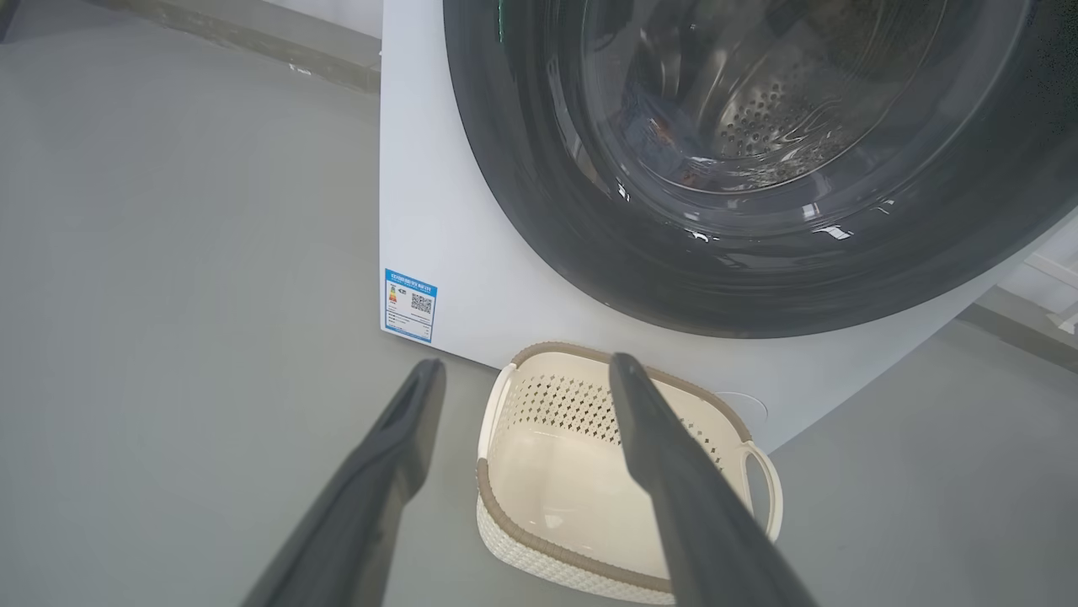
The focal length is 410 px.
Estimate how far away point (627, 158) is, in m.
0.35
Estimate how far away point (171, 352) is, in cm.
45.6
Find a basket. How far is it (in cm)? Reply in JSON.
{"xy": [563, 507], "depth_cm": 46.2}
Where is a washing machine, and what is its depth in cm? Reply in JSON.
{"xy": [717, 186], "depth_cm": 35.1}
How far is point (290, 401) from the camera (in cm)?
45.7
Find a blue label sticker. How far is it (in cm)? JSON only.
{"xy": [409, 293], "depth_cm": 48.3}
